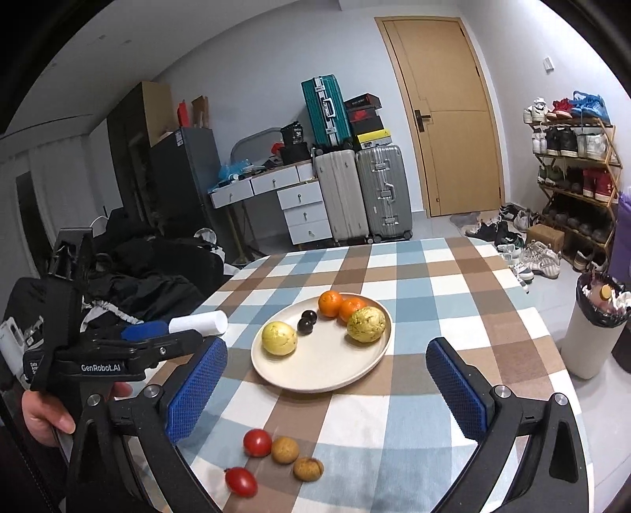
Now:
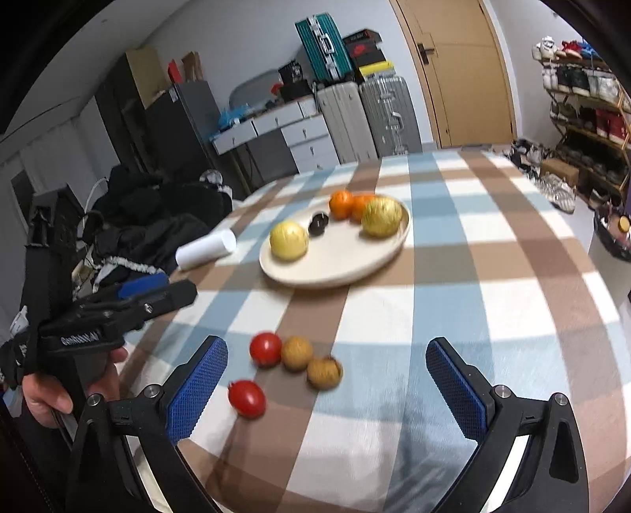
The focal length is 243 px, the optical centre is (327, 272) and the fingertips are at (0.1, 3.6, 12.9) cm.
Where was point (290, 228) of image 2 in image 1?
[281, 329]
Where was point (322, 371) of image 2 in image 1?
[306, 469]
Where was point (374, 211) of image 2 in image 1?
[359, 321]
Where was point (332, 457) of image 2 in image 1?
out of view
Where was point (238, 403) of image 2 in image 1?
[233, 485]
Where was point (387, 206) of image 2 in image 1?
[371, 318]
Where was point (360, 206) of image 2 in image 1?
[347, 310]
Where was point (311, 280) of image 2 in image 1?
[298, 387]
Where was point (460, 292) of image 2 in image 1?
[430, 401]
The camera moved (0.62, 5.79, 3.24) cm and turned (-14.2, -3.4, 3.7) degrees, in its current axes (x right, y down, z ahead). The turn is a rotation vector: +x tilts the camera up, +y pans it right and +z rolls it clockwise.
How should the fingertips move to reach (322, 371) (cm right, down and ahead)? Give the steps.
Match in image 1: (306, 469)
Lens distortion: too large to triangulate
Depth by eye ≈ 16.9 cm
Right of the camera ≈ -0.3 cm
Down from the camera ≈ 7.3 cm
Offset = (right, down, depth) - fingertips = (-0.3, 7.3, 16.9) - (0.1, 3.6, 12.9) = (-0.4, 3.7, 4.0) cm
Would closing now pinch that exact spot? no
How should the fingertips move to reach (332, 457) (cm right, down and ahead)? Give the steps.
Match in image 1: out of view, so can't triangulate
Depth by eye ≈ 13.3 cm
Right of the camera ≈ 0.4 cm
Down from the camera ≈ 12.9 cm
Offset = (right, down, depth) - fingertips = (0.4, 12.9, 13.3) - (0.1, 3.6, 12.9) = (0.3, 9.3, 0.4) cm
Would closing now pinch that exact spot? no
